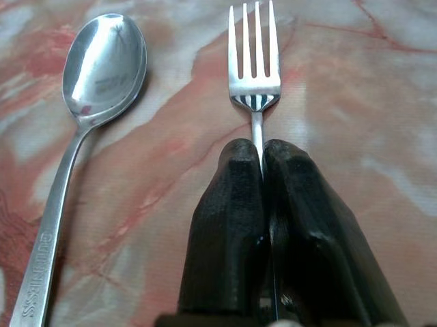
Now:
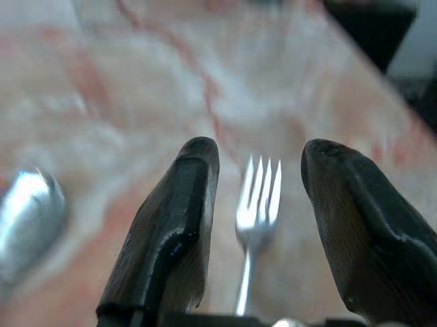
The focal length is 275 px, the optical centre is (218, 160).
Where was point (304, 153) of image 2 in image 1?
on the gripper
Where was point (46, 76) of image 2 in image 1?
out of view
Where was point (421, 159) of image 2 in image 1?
out of view
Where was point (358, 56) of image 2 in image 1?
out of view
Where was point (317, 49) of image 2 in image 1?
out of view
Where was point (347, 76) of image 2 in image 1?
out of view
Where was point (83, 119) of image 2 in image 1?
out of view
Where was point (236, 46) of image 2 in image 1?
out of view
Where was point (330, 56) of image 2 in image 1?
out of view
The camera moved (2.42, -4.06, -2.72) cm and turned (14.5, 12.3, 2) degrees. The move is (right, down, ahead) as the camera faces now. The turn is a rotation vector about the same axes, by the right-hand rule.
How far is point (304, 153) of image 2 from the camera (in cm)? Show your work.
Match in image 1: it moves with the camera, so can't triangulate
Depth ≈ 10.1 cm
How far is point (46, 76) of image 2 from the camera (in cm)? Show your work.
Match in image 1: out of view, so can't triangulate
Depth ≈ 25.0 cm
